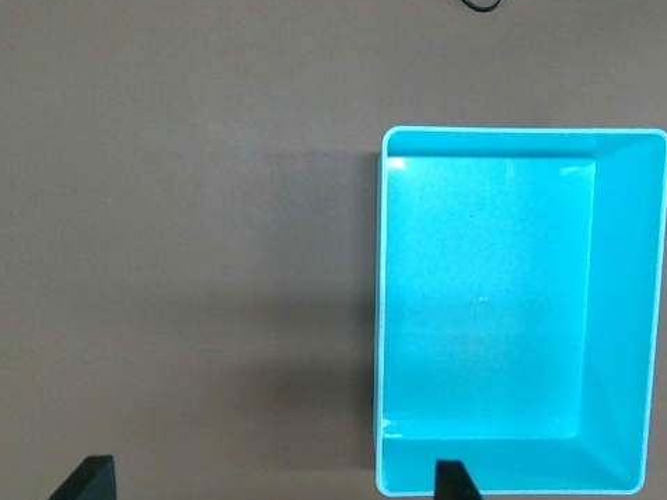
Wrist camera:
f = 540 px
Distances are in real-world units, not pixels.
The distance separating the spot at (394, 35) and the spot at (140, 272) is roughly 14 inches.
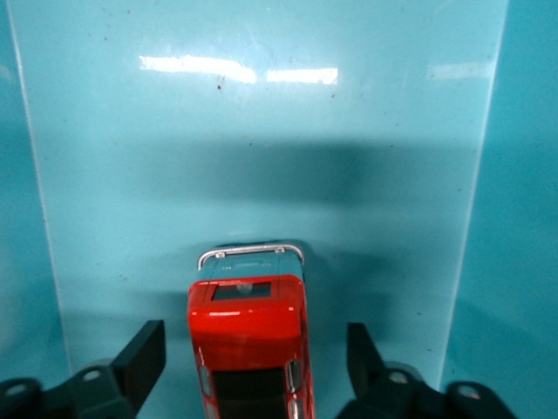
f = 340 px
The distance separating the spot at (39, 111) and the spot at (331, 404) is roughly 9 inches.
